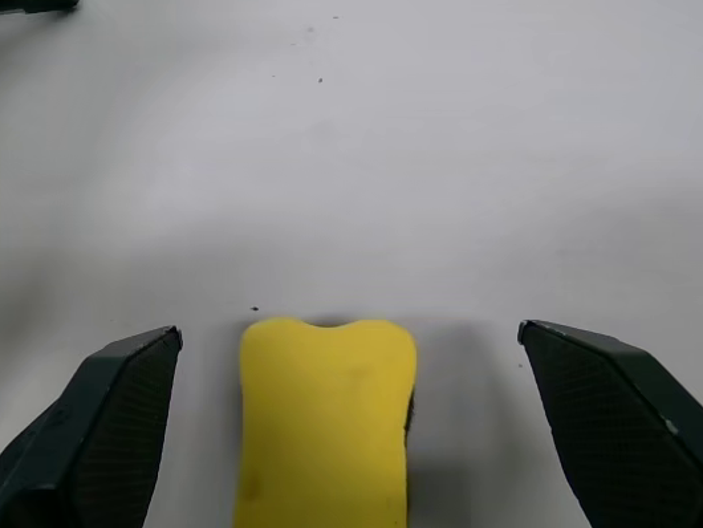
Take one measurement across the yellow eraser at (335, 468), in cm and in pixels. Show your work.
Actual size ≈ 2.8 cm
Edges: (241, 466), (406, 471)
Apparent size = √((406 - 241)² + (471 - 466)²) = 165 px
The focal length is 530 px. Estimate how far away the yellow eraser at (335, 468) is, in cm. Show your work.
Depth = focal length × actual size / apparent size = 530 × 2.8 / 165 = 9.0 cm
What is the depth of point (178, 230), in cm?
12.9
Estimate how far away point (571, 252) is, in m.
0.121
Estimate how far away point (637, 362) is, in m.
0.074
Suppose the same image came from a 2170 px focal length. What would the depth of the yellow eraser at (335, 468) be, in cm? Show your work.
Depth = focal length × actual size / apparent size = 2170 × 2.8 / 165 = 36.8 cm
